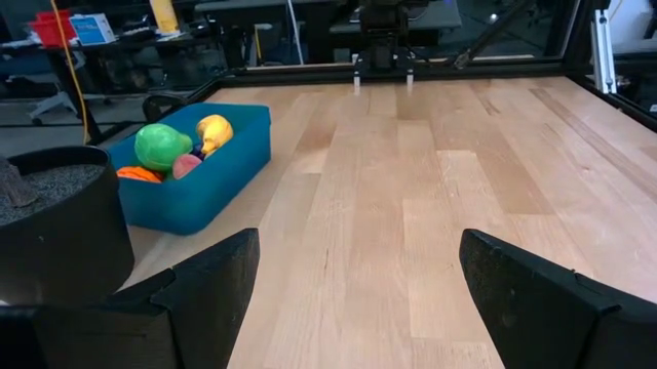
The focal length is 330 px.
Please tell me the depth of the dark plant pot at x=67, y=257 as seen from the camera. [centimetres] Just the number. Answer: 24
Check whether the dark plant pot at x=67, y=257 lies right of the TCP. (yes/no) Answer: no
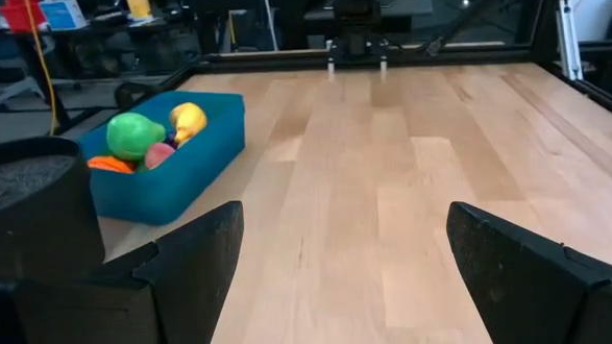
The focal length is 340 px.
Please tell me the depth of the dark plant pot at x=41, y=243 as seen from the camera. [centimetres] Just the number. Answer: 24
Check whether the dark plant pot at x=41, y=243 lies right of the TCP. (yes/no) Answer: no
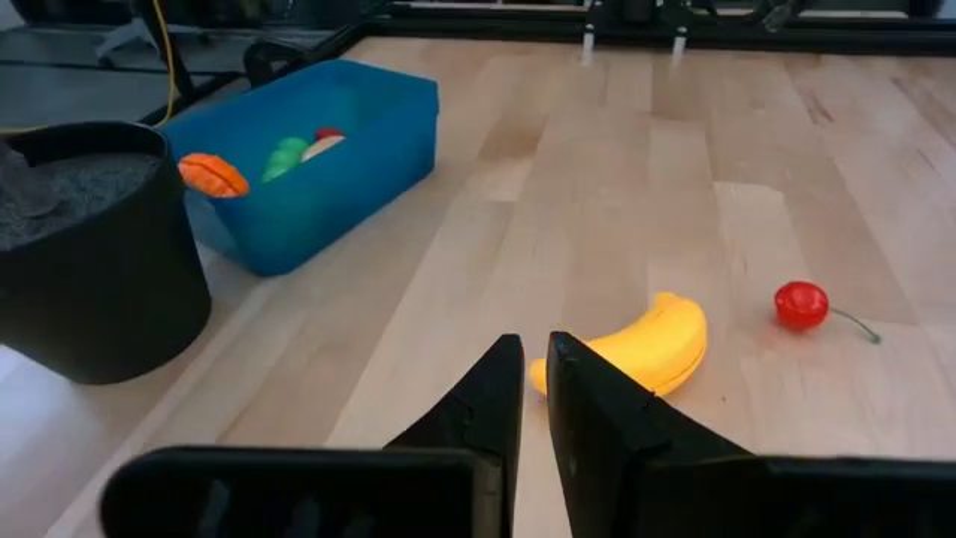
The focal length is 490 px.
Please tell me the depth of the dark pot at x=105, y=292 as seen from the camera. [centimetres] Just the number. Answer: 21
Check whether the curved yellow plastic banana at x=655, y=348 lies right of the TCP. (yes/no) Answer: yes
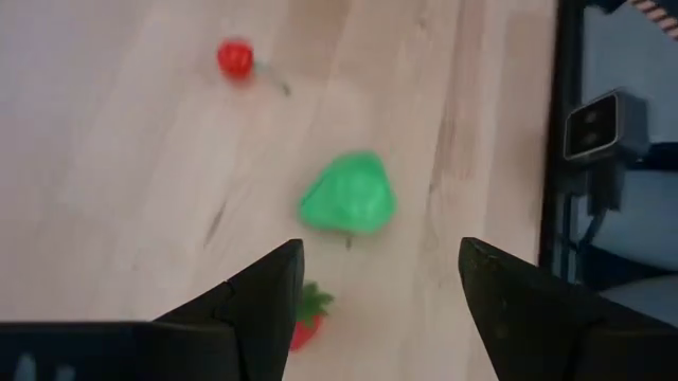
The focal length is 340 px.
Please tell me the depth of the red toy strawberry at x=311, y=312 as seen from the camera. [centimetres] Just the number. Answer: 22
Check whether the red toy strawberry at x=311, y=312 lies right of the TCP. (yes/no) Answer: no
